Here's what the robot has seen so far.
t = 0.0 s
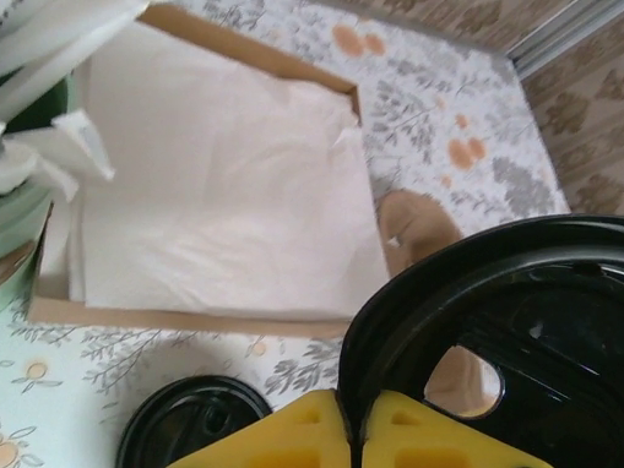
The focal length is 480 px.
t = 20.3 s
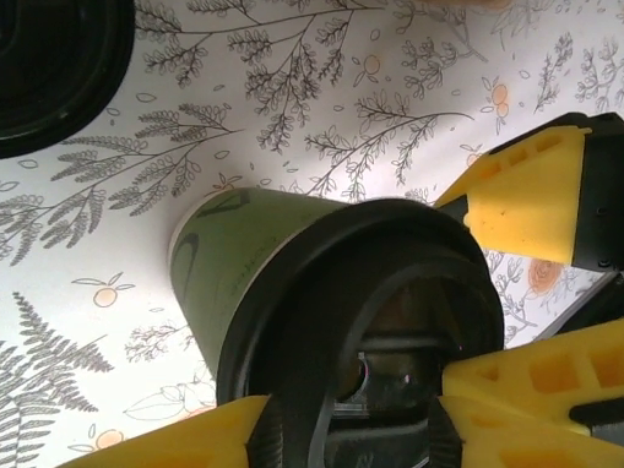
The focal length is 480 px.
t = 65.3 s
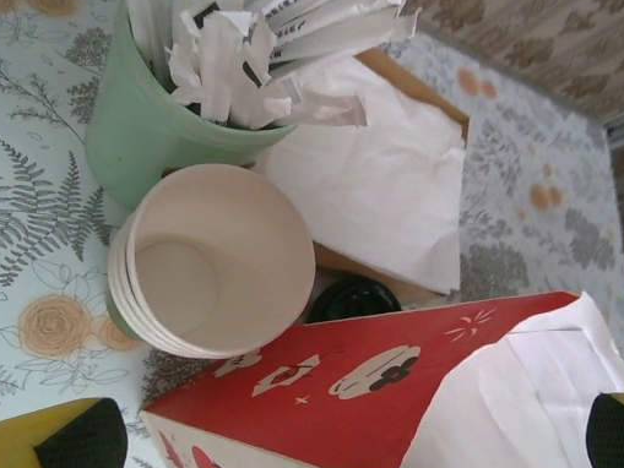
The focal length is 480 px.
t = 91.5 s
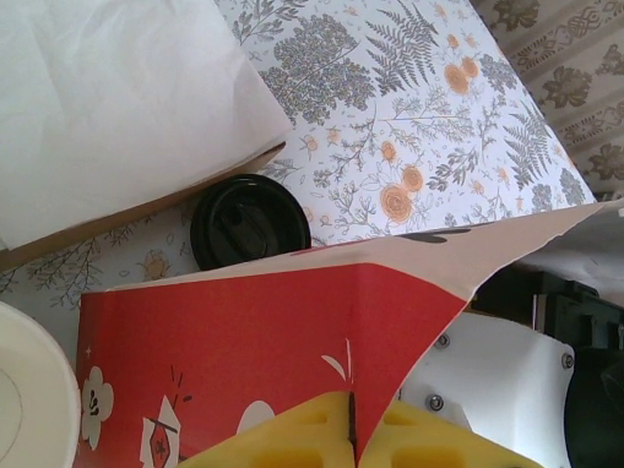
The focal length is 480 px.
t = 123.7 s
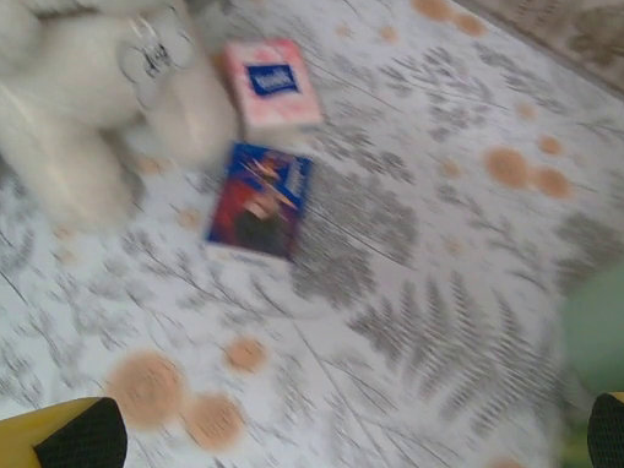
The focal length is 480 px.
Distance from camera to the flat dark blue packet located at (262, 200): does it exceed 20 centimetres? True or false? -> true
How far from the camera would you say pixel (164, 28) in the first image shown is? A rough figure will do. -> around 34 centimetres
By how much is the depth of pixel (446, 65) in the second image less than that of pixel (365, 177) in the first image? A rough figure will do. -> 12 centimetres
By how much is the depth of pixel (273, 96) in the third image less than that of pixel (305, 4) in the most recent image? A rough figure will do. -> 24 centimetres
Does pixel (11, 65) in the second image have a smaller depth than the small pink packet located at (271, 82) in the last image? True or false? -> true
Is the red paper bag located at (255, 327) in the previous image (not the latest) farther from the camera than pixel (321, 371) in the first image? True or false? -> false
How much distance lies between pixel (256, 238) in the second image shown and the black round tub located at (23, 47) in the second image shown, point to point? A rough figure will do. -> around 10 centimetres
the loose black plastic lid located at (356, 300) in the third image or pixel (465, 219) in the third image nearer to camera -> the loose black plastic lid located at (356, 300) in the third image
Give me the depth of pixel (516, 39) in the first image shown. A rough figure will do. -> around 74 centimetres
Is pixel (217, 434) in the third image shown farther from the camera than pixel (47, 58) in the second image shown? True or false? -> true
